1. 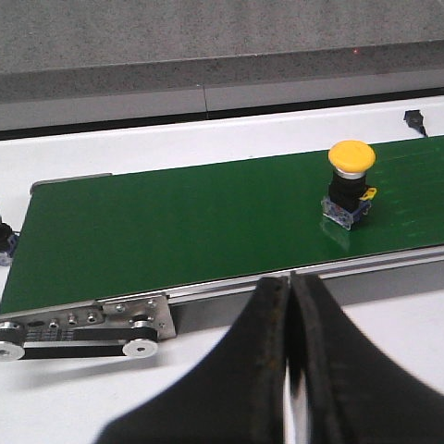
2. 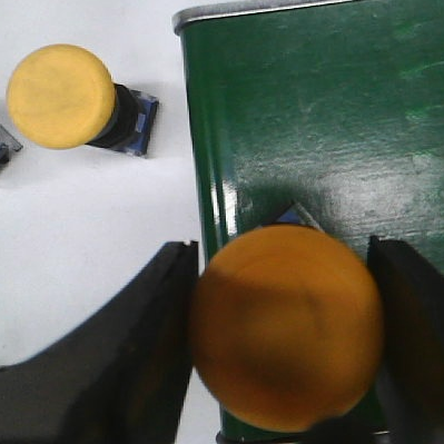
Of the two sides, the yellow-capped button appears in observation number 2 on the left.
